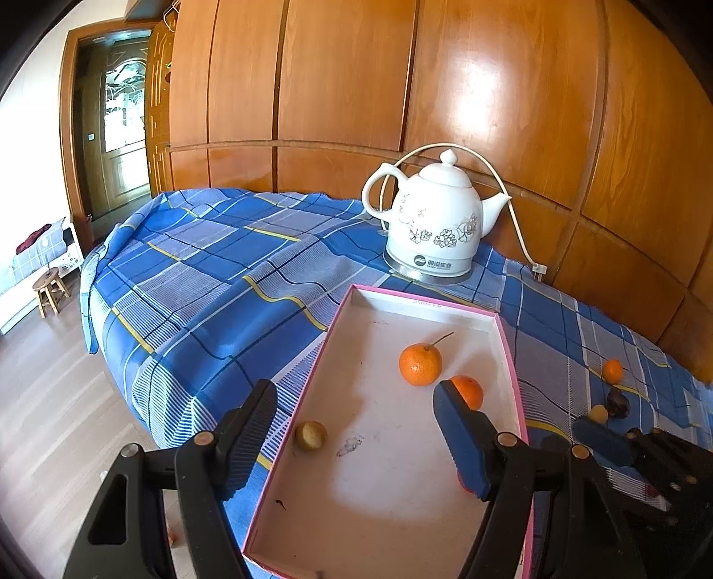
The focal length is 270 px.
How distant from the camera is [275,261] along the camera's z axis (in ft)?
1.255

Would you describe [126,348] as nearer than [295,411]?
No

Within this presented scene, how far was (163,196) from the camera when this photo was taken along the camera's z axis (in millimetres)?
573

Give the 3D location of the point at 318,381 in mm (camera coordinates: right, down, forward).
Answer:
(-32, 63, 236)

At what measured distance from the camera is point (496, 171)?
1.423 ft

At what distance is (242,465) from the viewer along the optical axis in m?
0.070

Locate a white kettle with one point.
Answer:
[435, 232]

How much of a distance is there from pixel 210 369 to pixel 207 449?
0.202m

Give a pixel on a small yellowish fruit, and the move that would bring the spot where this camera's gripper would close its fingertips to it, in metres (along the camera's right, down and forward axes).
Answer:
(311,435), offset (-0.031, 0.056, 0.051)

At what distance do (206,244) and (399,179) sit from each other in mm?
373

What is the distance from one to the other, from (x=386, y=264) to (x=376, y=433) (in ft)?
0.953

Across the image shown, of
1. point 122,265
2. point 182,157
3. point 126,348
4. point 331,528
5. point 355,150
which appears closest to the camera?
point 331,528

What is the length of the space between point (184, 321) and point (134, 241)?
1.288 ft

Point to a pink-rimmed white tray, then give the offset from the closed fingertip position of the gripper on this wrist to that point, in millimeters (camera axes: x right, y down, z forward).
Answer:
(379, 490), offset (19, 98, 40)

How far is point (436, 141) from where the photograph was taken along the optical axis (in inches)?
18.22

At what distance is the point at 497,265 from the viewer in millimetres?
486

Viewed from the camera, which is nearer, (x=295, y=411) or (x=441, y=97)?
(x=295, y=411)

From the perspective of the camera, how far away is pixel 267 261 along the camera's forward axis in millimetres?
378

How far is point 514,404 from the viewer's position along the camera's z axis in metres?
0.209

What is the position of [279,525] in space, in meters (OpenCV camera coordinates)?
(-0.052, 0.149, 0.140)
